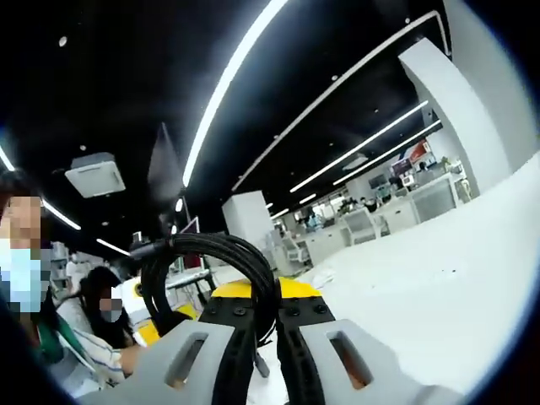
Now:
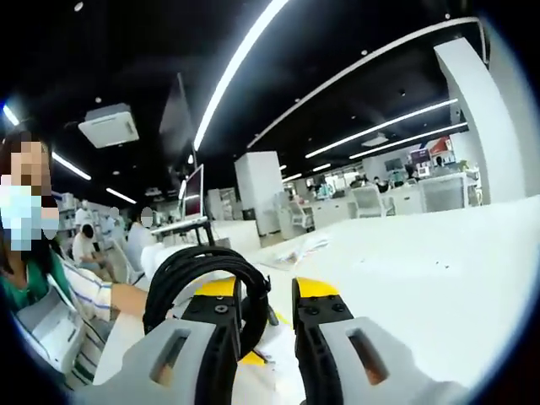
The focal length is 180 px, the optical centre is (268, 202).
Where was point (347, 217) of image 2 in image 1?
[342, 244]
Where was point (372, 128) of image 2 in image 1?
[351, 151]
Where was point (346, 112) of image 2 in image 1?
[323, 140]
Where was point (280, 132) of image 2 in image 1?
[263, 170]
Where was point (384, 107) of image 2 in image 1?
[359, 127]
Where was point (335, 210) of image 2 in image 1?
[329, 239]
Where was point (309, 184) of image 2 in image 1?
[297, 217]
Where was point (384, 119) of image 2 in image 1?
[361, 139]
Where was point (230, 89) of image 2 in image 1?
[210, 133]
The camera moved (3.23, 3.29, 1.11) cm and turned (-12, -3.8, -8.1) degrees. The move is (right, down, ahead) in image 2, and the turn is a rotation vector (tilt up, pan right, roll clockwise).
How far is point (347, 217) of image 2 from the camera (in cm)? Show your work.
Same point in image 1: (342, 244)
Lens distortion: too large to triangulate
Depth ~ 251.5 cm
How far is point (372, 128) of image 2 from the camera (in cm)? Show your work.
Same point in image 1: (351, 151)
Lens distortion: too large to triangulate
Depth ~ 396.1 cm
